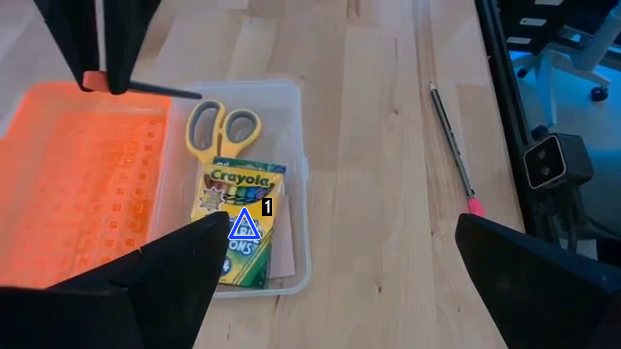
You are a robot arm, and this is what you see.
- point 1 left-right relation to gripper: Left.
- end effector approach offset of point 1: 133 mm.
